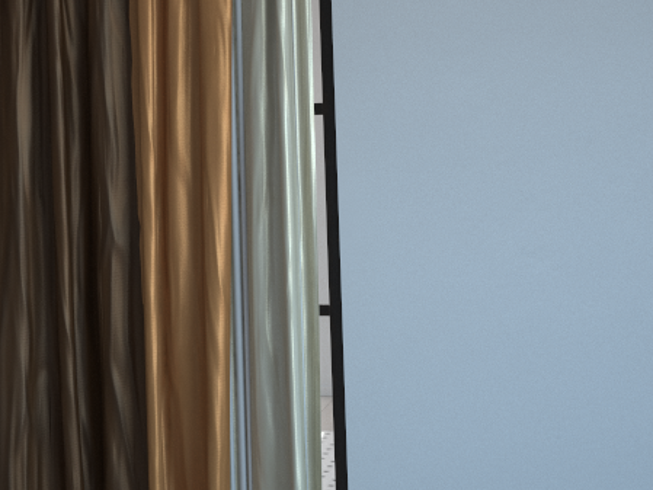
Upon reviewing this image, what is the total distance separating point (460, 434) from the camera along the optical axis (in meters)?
3.08

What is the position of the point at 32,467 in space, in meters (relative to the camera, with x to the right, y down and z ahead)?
(-0.71, 0.53, 3.10)

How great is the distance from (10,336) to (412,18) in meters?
1.22

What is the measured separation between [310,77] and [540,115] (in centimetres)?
53

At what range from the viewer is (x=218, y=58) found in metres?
2.99

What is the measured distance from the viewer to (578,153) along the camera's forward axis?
9.73 feet

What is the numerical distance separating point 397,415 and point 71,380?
77cm

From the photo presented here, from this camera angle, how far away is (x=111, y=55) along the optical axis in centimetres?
305

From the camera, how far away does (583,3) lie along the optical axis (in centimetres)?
293

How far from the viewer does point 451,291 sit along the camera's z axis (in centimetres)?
305

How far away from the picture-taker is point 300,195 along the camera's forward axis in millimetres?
3040

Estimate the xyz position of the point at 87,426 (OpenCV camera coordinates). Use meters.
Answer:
(-0.58, 0.44, 3.16)

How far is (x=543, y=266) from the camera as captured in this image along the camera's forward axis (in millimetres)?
3006

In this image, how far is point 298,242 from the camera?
3046 millimetres

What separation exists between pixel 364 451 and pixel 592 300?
637 millimetres

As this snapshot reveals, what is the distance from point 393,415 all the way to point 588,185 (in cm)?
70

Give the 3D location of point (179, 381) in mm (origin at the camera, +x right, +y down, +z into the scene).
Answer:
(-350, 324, 3092)

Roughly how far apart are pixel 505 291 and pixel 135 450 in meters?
0.95
